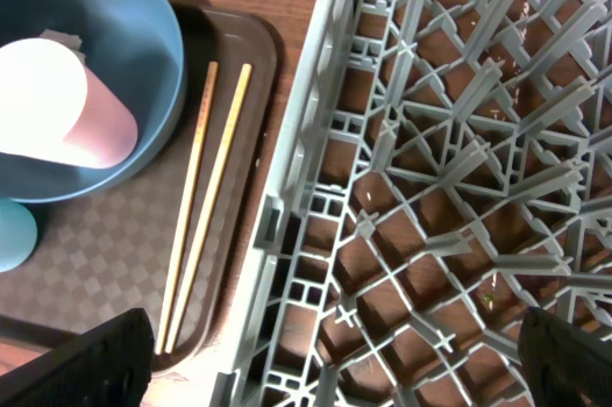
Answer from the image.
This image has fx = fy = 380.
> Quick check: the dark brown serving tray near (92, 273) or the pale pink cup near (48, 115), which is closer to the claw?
the pale pink cup
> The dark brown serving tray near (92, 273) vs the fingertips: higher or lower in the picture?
higher
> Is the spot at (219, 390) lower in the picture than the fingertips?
yes
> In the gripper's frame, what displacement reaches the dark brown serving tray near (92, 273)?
left by 7.5 inches, down by 4.2 inches, forward by 7.0 inches
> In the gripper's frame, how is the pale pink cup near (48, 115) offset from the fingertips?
left by 6.8 inches, up by 0.9 inches, forward by 6.2 inches
